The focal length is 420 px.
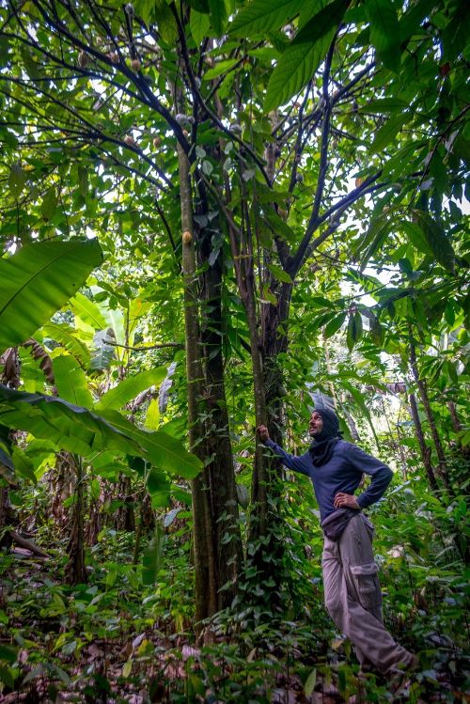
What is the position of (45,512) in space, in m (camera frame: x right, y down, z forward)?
(-2.67, 2.27, 5.94)

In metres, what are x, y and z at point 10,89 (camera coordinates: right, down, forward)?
(-1.85, -2.16, 3.47)

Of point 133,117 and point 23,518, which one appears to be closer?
point 133,117

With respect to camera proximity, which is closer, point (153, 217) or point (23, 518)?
point (153, 217)

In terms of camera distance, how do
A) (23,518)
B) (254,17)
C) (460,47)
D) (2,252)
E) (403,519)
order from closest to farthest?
(254,17)
(460,47)
(2,252)
(403,519)
(23,518)

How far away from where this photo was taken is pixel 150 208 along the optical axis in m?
3.53

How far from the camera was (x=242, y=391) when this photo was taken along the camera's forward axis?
124 inches

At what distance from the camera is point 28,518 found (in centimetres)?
584

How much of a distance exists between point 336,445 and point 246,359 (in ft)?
3.73

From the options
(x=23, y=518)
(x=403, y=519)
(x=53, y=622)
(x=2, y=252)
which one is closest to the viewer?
(x=53, y=622)

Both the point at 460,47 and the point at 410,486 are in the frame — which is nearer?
the point at 460,47

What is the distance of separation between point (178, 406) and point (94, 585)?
63.5 inches

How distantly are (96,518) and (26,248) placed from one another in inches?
149

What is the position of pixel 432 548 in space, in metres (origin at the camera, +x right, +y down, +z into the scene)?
(1.80, 1.78, 3.82)

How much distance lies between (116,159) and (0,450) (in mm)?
2655

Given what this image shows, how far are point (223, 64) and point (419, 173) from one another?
1.02 meters

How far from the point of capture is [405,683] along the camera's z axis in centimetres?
203

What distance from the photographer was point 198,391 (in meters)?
2.80

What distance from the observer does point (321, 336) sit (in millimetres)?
9016

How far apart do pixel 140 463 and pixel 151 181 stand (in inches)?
84.0

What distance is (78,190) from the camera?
3359mm

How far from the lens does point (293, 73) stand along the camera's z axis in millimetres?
896

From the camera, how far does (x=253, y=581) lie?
2520 millimetres
